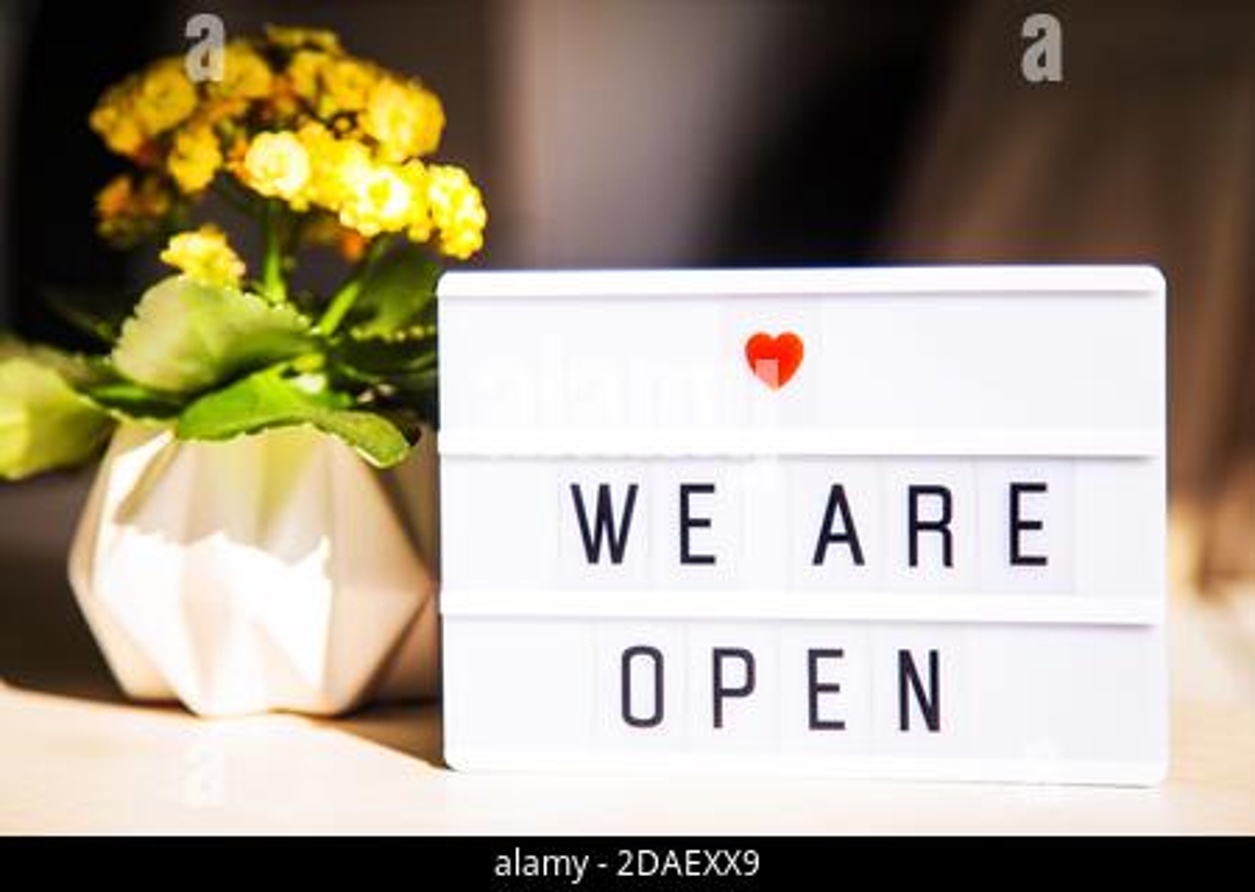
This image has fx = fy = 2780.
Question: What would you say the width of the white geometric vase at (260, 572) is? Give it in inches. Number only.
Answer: 4.4

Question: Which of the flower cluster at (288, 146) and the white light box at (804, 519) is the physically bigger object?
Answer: white light box

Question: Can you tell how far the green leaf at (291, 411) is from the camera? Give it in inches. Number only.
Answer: 32.8

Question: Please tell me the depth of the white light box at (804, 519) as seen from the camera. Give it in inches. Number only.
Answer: 31.3

